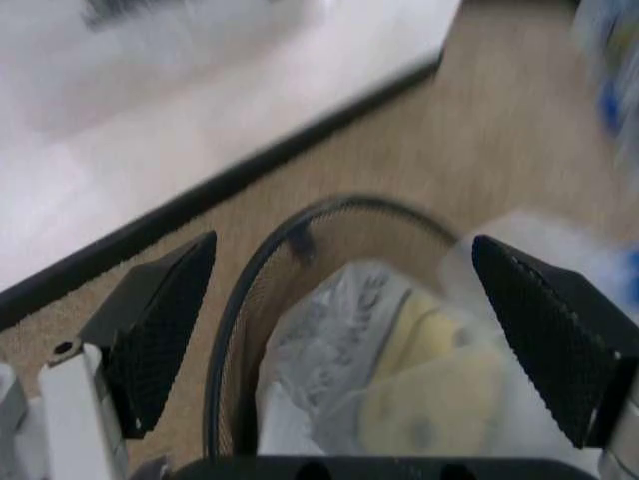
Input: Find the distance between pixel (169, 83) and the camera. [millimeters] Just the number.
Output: 306
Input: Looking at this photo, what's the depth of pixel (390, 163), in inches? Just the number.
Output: 23.8
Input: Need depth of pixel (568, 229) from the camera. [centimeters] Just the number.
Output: 63.0
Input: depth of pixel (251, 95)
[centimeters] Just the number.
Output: 39.8
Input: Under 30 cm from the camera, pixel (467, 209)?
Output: No.
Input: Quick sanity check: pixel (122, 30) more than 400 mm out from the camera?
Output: No.
